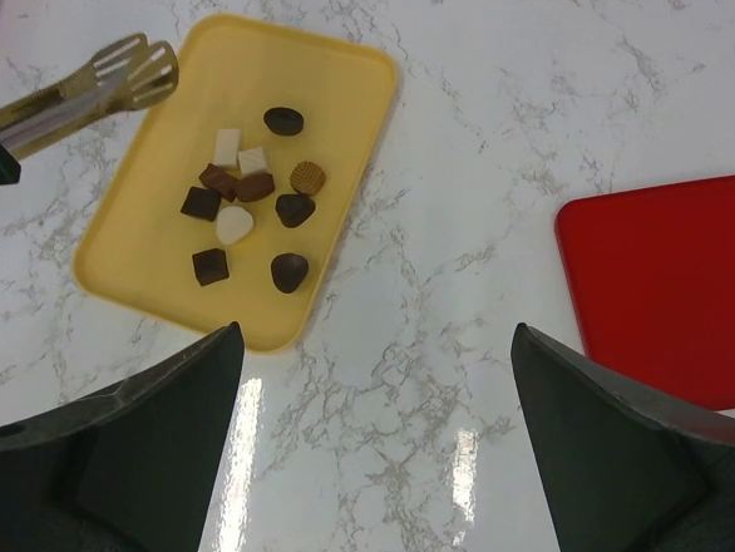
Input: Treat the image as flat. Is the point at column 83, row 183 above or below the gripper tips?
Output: Above
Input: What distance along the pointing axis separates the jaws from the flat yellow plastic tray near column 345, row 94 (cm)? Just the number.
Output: 35.4
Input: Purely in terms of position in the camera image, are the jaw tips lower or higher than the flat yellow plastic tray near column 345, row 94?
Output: Lower
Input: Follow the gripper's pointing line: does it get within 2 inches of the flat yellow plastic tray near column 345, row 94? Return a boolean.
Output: False
